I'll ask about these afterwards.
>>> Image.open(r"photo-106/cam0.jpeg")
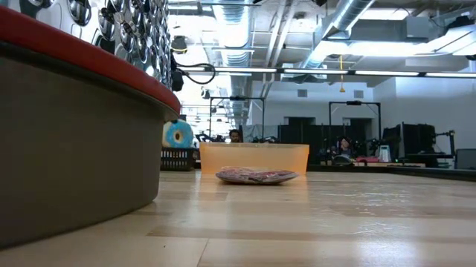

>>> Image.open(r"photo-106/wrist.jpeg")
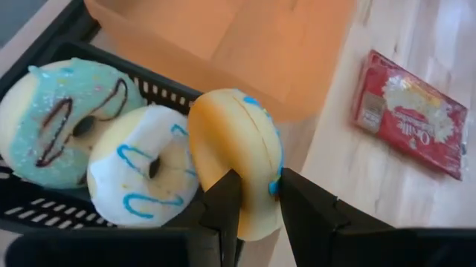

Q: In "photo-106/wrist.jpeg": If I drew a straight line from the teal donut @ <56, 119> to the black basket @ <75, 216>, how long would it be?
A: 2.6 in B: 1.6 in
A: A: 2.6 in
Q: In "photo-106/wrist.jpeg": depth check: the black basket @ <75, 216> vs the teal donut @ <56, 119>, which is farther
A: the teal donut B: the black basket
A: B: the black basket
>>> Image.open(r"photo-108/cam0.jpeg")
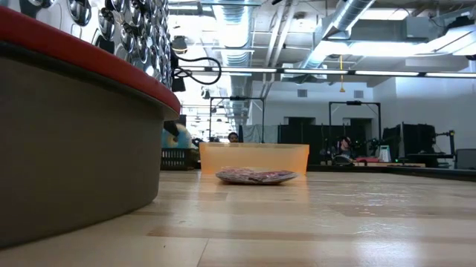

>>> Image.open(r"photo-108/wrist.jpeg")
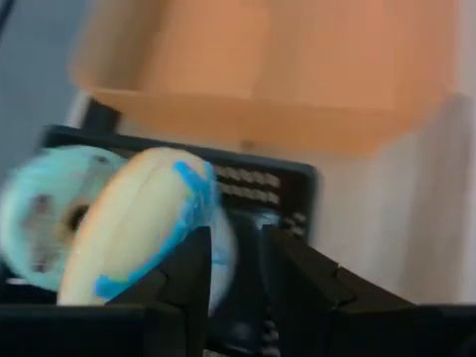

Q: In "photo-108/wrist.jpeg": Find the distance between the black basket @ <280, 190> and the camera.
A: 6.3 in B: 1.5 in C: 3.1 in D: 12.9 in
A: A: 6.3 in
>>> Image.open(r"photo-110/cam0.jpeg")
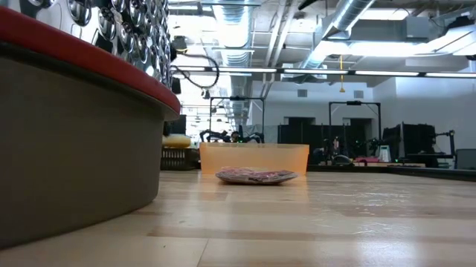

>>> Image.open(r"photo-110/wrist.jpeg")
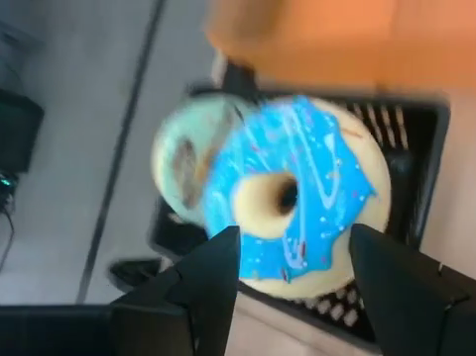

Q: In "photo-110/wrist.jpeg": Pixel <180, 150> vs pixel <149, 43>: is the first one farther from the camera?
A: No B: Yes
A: A: No
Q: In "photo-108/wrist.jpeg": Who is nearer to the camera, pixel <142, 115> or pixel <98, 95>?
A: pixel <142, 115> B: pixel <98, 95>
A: B: pixel <98, 95>
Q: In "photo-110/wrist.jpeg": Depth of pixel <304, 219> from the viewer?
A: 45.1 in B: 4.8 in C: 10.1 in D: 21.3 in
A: B: 4.8 in
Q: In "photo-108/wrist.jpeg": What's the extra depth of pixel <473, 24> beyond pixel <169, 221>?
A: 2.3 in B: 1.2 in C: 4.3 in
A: C: 4.3 in
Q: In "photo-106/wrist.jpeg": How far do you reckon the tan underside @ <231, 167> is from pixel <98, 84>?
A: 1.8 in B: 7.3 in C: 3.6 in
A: C: 3.6 in
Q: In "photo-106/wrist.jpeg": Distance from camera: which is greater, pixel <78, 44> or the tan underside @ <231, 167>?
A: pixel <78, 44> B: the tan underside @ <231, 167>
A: A: pixel <78, 44>
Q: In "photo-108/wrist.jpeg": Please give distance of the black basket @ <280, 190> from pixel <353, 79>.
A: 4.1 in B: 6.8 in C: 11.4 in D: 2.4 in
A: A: 4.1 in
